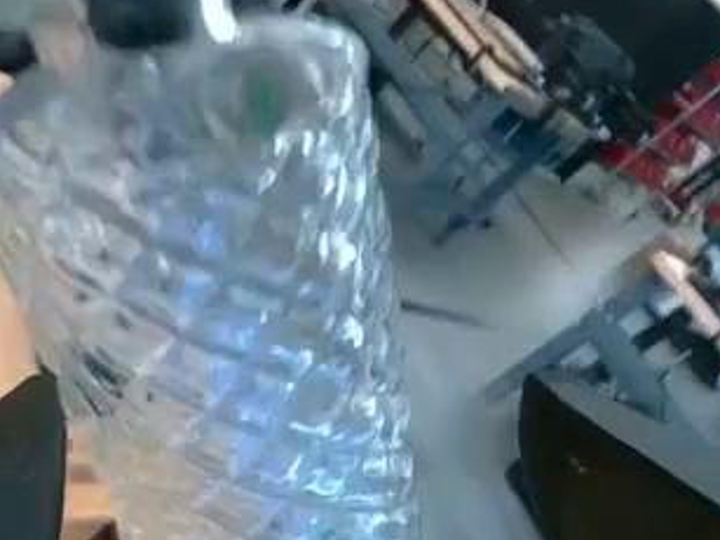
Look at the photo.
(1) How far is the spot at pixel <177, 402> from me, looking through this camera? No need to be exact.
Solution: About 0.1 m.
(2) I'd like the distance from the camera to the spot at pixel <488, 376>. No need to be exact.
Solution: About 3.3 m.
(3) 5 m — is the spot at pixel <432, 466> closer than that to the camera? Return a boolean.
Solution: True
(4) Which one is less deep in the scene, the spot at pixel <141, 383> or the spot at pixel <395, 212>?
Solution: The spot at pixel <141, 383>.
